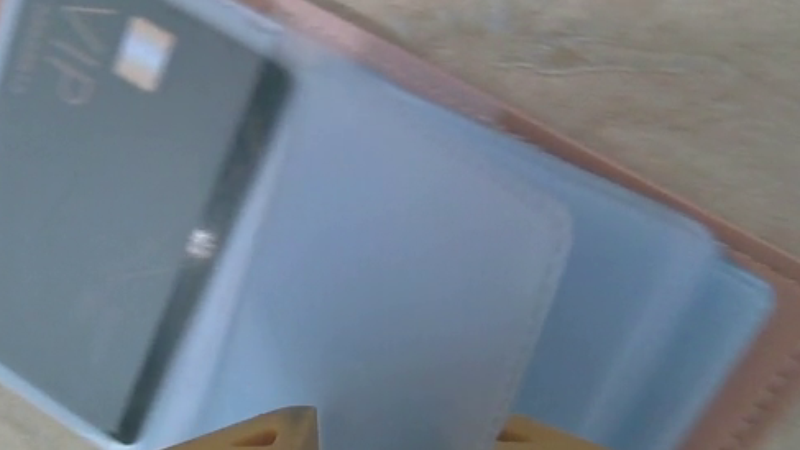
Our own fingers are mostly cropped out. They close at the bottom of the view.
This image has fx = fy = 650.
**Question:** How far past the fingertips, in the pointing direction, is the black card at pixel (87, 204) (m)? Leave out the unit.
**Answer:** 0.04

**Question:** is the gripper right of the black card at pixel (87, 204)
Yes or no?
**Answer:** yes

